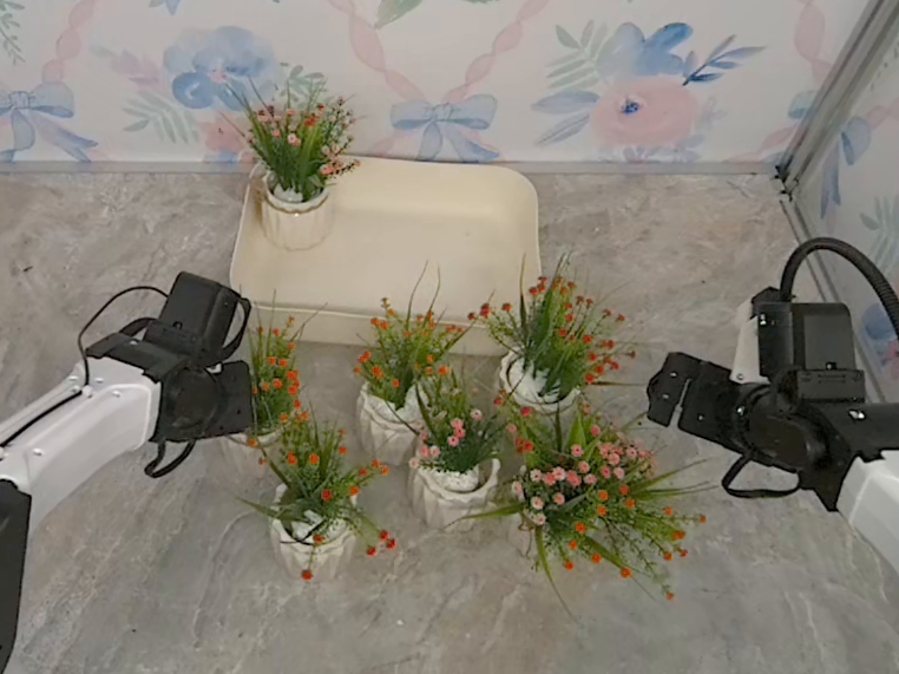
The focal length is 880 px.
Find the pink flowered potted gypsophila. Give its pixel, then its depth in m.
(297, 136), 1.042 m
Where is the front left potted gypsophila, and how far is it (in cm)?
(314, 530), 78.3 cm
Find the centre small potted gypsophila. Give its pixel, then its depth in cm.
(455, 460), 85.7 cm
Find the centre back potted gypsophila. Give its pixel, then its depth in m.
(404, 347), 0.911 m
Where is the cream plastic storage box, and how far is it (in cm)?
(444, 235), 114.9 cm
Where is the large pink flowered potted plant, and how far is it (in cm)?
(586, 490), 79.0 cm
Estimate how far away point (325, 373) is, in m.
1.023
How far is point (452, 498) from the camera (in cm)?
85.4
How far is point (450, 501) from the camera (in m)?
0.854
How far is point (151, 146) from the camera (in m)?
1.238
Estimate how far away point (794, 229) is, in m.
1.194
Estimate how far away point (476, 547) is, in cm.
90.3
